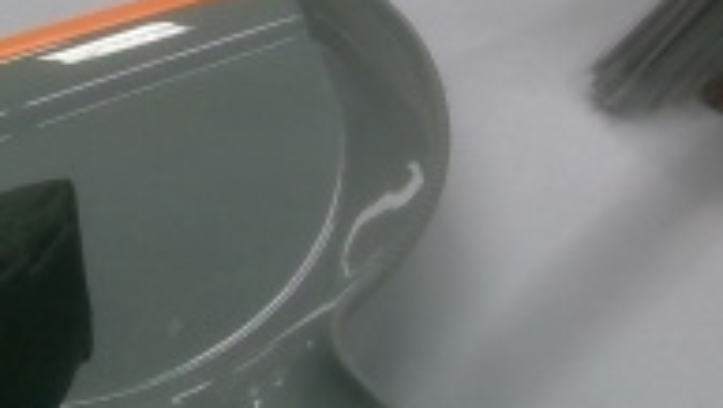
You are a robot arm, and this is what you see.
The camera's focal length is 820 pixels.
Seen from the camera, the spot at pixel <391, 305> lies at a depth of 7.4 inches.
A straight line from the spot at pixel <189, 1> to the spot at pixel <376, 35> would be 2.6 inches long.
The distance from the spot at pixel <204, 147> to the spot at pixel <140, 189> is 0.8 inches.
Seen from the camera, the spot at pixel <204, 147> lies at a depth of 8.4 inches.
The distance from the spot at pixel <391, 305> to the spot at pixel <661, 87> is 4.5 inches.
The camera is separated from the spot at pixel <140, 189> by 8.0 inches.
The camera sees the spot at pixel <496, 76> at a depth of 9.6 inches.
